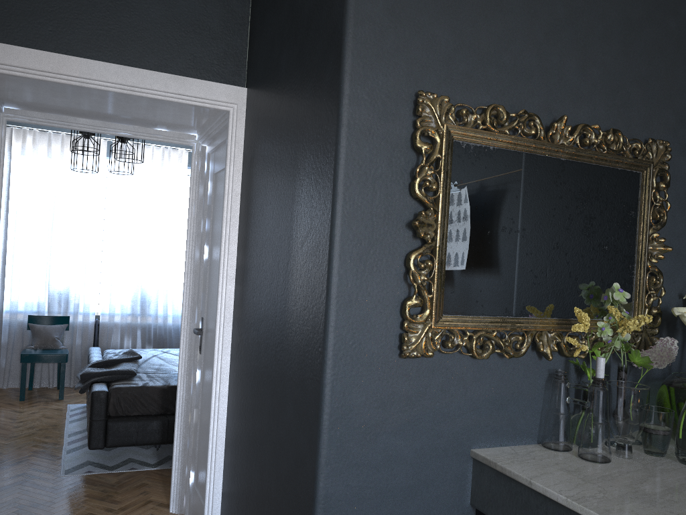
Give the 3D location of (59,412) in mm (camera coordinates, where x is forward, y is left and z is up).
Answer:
(5516, 2628, -1352)

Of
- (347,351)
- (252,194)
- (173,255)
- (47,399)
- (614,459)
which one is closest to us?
(347,351)

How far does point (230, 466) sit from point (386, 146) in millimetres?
1566

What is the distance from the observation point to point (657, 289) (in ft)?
6.87

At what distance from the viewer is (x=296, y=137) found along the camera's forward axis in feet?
6.47

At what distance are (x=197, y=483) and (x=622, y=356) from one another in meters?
2.37

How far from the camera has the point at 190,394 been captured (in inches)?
138

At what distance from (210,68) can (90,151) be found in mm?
2508

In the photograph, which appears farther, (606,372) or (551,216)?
(606,372)

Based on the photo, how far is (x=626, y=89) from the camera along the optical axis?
6.77 ft

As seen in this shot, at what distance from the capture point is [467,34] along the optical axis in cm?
179

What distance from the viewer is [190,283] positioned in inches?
138

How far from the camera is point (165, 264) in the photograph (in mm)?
6886

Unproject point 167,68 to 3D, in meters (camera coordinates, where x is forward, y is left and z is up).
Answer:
(2.54, 0.75, 0.85)

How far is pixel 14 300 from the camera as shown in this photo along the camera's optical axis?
6.30 m

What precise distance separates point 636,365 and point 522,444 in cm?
53

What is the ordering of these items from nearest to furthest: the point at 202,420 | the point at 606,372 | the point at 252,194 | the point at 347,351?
the point at 347,351 → the point at 606,372 → the point at 252,194 → the point at 202,420

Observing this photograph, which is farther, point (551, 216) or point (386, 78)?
point (551, 216)

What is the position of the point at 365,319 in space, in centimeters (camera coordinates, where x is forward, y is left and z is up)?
(168, -6, -15)

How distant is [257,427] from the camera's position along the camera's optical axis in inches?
86.2

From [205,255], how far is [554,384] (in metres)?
2.17

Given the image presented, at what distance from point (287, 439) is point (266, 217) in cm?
82

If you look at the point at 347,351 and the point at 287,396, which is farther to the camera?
the point at 287,396
